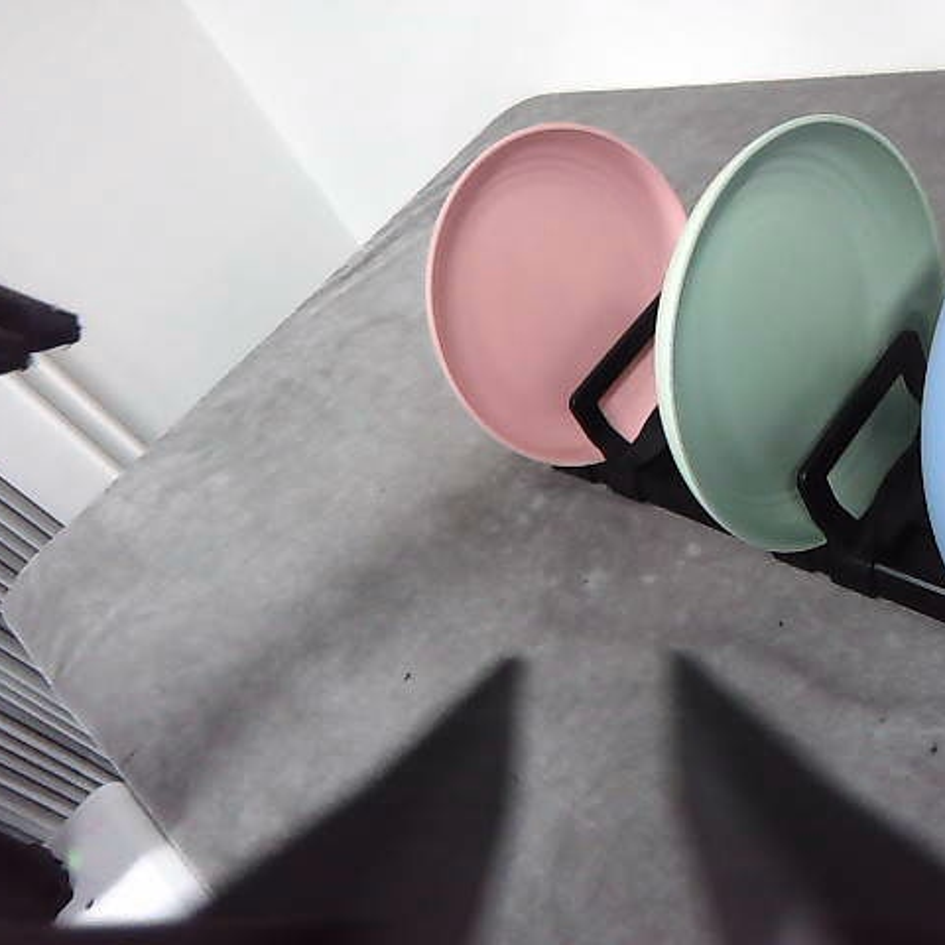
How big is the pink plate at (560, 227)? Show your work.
True size ≈ 19.1 cm
Edge pixels: (487, 430), (593, 129)
Apparent size = √((593 - 487)² + (430 - 129)²) = 319 px
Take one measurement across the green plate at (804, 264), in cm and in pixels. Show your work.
True size ≈ 18.8 cm
Edge pixels: (694, 493), (885, 139)
Apparent size = √((885 - 694)² + (493 - 139)²) = 402 px
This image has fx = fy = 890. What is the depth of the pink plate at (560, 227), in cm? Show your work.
Depth = focal length · true size / apparent size = 890 · 19.1 / 319 = 53.3 cm
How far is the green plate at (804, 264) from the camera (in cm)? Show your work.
Depth = focal length · true size / apparent size = 890 · 18.8 / 402 = 41.6 cm
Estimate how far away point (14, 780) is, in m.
1.53
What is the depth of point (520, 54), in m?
1.04
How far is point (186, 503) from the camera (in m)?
0.78
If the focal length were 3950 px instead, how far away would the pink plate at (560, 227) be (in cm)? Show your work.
Depth = focal length · true size / apparent size = 3950 · 19.1 / 319 = 236.5 cm
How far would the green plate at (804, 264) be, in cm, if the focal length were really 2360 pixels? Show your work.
Depth = focal length · true size / apparent size = 2360 · 18.8 / 402 = 110.4 cm
